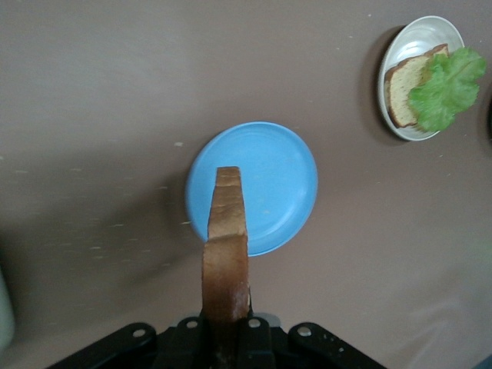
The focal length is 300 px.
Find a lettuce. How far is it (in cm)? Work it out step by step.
Location: (447, 92)
Opposite edges: (423, 129), (470, 49)
Apparent span = √((470 − 423)² + (129 − 49)²) = 93 px
Physical span ≈ 15.4 cm
Depth = focal length × physical span ÷ apparent span = 300 × 15.4 ÷ 93 = 49.7 cm
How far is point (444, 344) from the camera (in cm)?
76.5
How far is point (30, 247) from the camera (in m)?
0.358
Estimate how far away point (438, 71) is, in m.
0.487
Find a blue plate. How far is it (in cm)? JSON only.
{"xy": [275, 163], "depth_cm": 45.1}
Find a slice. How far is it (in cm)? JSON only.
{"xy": [403, 77], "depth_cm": 48.5}
